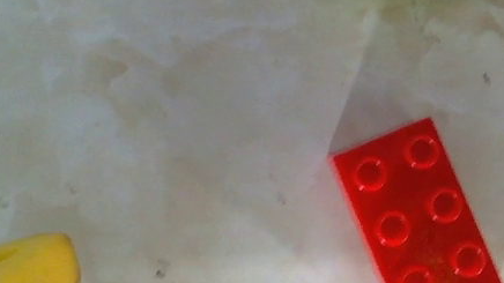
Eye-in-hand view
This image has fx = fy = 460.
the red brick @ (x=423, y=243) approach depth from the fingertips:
26 mm
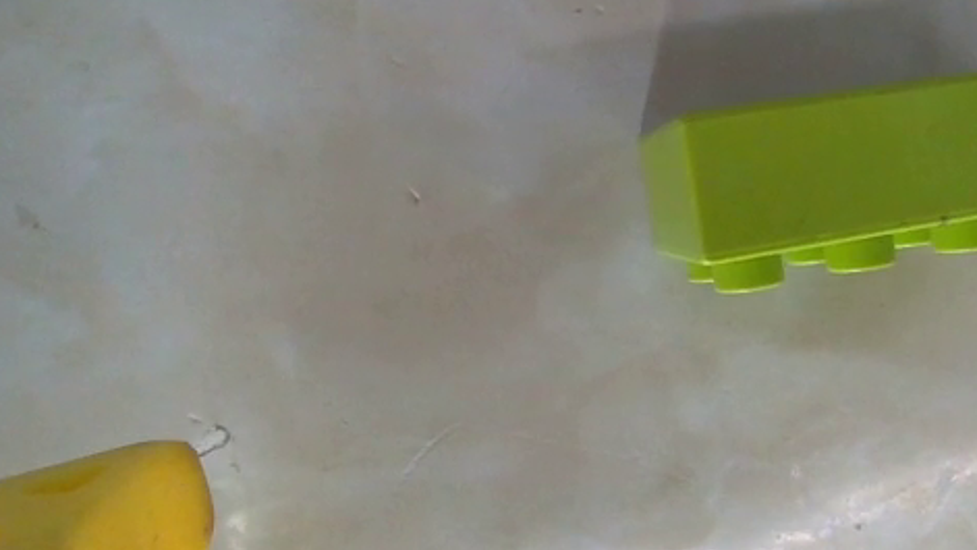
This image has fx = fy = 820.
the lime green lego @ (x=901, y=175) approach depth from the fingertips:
26 mm
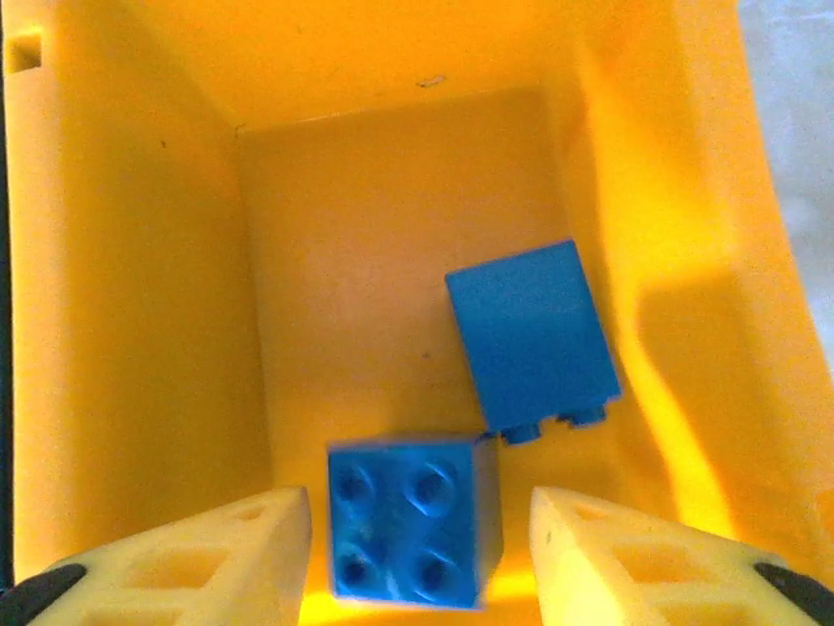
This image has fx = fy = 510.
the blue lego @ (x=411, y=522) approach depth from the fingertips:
6 mm
